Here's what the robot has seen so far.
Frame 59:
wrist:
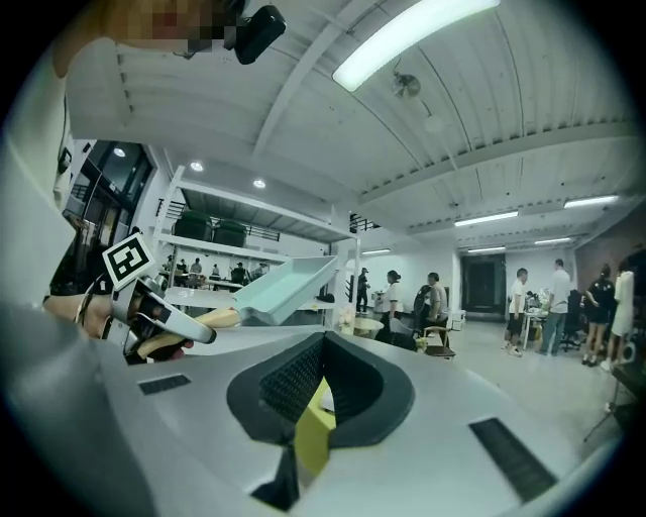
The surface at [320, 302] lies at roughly 5.4 feet from the camera.
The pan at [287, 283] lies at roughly 1.3 feet from the camera.
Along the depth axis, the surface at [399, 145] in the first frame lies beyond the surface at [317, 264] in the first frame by 3.7 feet.
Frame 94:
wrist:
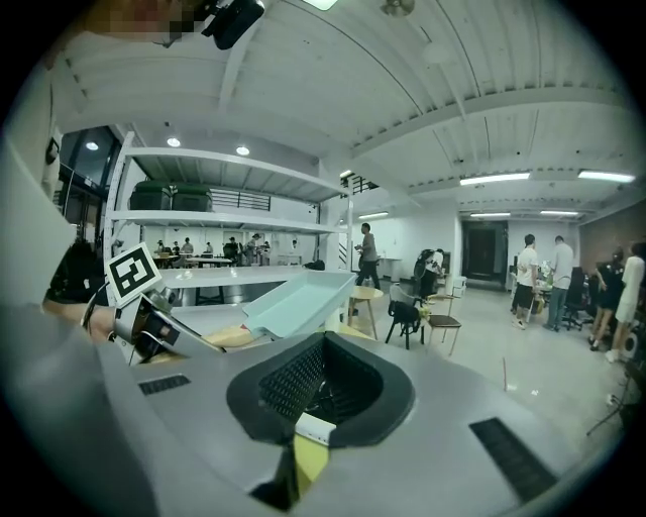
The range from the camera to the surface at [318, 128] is 5.7 feet.
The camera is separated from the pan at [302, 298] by 1.2 feet.
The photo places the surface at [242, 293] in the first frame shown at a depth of 1.0 feet.
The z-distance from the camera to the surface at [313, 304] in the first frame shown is 4.8 feet.
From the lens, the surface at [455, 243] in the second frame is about 11.5 feet away.
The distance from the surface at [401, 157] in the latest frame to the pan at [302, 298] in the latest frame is 9.7 feet.
